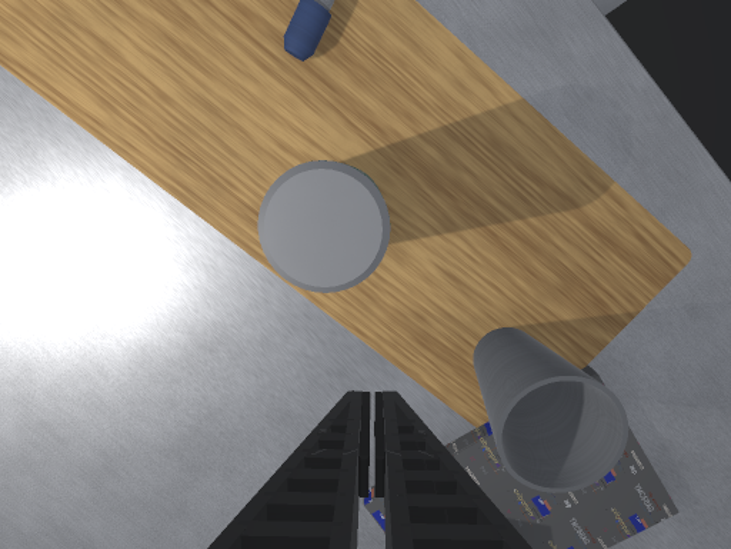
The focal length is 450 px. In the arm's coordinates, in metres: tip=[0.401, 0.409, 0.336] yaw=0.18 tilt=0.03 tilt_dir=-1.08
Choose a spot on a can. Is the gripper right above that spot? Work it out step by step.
Can: pixel (324, 226)
Going straight down, the gripper lands at: (371, 249)
Error right in the image ≈ -0.023 m
Error up in the image ≈ 0.032 m
Image right, in the arm's axes = (cos(yaw), sin(yaw)) = (cos(0.18), sin(0.18)) = (0.984, 0.179)
Image up, in the arm's axes = (-sin(yaw), cos(yaw)) = (-0.179, 0.984)
Move = error right * image right + error up * image up = -0.023 * (0.984, 0.179) + 0.032 * (-0.179, 0.984) = (-0.028, 0.027) m
Goal = tip + move = (0.401, 0.409) + (-0.028, 0.027) = (0.373, 0.436) m
Length of the move = sqrt((-0.028)^2 + 0.027^2) = 0.039 m
Lined up (within 0.02 m)? 0.039 >= 0.02, so no
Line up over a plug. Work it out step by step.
Plug: pixel (307, 27)
Going straight down, the gripper lands at: (371, 249)
Error right in the image ≈ -0.042 m
Error up in the image ≈ 0.149 m
Image right, in the arm's axes = (cos(yaw), sin(yaw)) = (cos(0.18), sin(0.18)) = (0.984, 0.179)
Image up, in the arm's axes = (-sin(yaw), cos(yaw)) = (-0.179, 0.984)
Move = error right * image right + error up * image up = -0.042 * (0.984, 0.179) + 0.149 * (-0.179, 0.984) = (-0.068, 0.139) m
Goal = tip + move = (0.401, 0.409) + (-0.068, 0.139) = (0.333, 0.548) m
Length of the move = sqrt((-0.068)^2 + 0.139^2) = 0.155 m
Lined up before moving (within 0.02 m)? 0.155 >= 0.02, so no
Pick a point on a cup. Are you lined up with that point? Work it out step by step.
Cup: pixel (550, 418)
Going straight down, the gripper lands at: (371, 249)
Error right in the image ≈ 0.127 m
Error up in the image ≈ -0.111 m
Image right, in the arm's axes = (cos(yaw), sin(yaw)) = (cos(0.18), sin(0.18)) = (0.984, 0.179)
Image up, in the arm's axes = (-sin(yaw), cos(yaw)) = (-0.179, 0.984)
Move = error right * image right + error up * image up = 0.127 * (0.984, 0.179) + (-0.111) * (-0.179, 0.984) = (0.145, -0.086) m
Goal = tip + move = (0.401, 0.409) + (0.145, -0.086) = (0.546, 0.323) m
Length of the move = sqrt(0.145^2 + (-0.086)^2) = 0.169 m
Lined up (within 0.02 m)? 0.169 >= 0.02, so no
